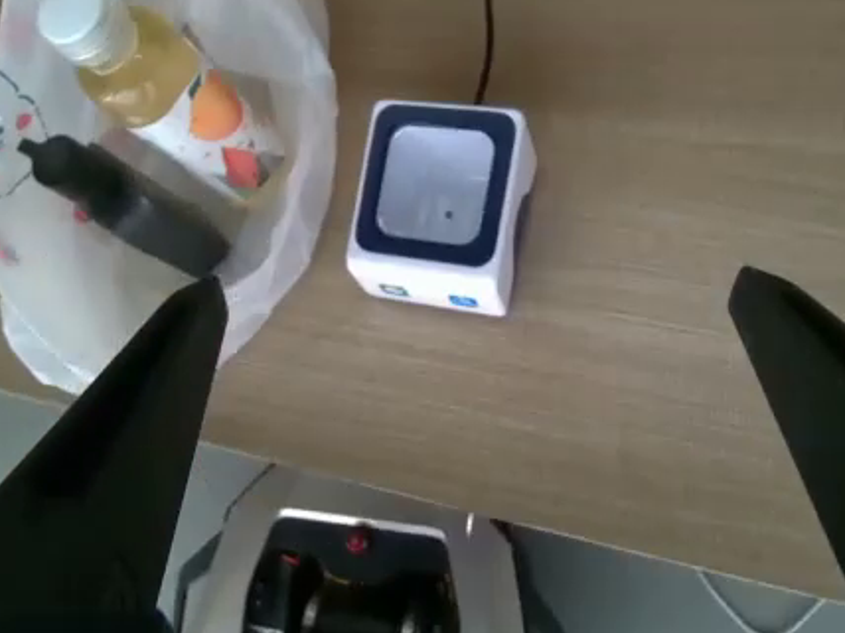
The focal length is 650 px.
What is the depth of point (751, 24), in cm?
41.2
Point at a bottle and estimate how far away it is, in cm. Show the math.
Location: (147, 75)
Edges: (126, 125), (194, 48)
Span in pixels = √((194 - 126)² + (125 - 48)²) = 103 px
True span ≈ 5.9 cm
Distance = focal length · true span / span in pixels = 650 · 5.9 / 103 = 37.2 cm
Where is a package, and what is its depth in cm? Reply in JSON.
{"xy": [81, 286], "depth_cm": 45.5}
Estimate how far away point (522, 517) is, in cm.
37.7
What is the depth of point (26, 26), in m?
0.40
